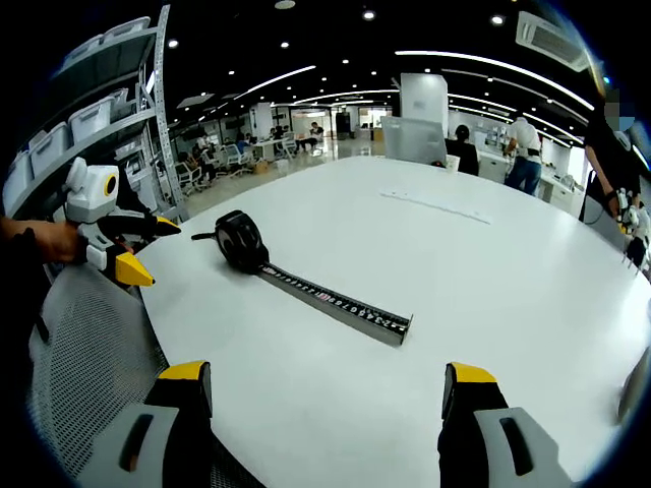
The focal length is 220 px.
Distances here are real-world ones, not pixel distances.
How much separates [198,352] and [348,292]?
19.5 centimetres

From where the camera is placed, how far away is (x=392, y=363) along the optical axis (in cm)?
18.1

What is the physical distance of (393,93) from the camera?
4053 millimetres

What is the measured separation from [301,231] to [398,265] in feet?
0.634

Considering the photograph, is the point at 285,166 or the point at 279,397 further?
the point at 285,166

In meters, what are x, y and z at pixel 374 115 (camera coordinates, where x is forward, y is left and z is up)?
(4.528, -1.202, 3.692)

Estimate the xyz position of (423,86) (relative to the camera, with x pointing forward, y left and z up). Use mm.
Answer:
(3262, -2119, 3823)

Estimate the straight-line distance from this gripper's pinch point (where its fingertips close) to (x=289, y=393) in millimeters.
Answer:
78

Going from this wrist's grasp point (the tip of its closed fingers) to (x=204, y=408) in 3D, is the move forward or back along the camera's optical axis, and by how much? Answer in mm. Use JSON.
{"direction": "back", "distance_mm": 60}

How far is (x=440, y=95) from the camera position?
318.9 cm

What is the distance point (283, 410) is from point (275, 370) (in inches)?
1.66

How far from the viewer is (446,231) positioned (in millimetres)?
375

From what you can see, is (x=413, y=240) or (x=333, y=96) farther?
(x=333, y=96)

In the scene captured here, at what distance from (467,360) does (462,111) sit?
22.334 ft

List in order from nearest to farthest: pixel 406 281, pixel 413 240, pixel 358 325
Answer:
pixel 358 325, pixel 406 281, pixel 413 240

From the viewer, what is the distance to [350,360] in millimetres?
188

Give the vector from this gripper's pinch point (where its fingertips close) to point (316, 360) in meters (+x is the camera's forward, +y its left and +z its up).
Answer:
(0.065, 0.015, -0.035)

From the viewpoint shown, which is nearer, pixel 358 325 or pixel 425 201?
pixel 358 325

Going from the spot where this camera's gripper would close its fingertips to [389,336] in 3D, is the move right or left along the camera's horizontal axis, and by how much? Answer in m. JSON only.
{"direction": "right", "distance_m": 0.059}

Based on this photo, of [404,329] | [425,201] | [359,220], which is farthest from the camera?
[425,201]

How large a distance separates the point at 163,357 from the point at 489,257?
51.9cm

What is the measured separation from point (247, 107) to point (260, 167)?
2301 millimetres

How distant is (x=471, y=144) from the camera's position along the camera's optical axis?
6.023ft

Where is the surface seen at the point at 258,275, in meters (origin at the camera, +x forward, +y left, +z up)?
(0.300, 0.099, -0.022)

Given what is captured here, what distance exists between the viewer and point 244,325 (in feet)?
0.751

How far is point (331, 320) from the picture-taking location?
23.0cm

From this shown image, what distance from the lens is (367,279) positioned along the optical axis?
0.281 meters
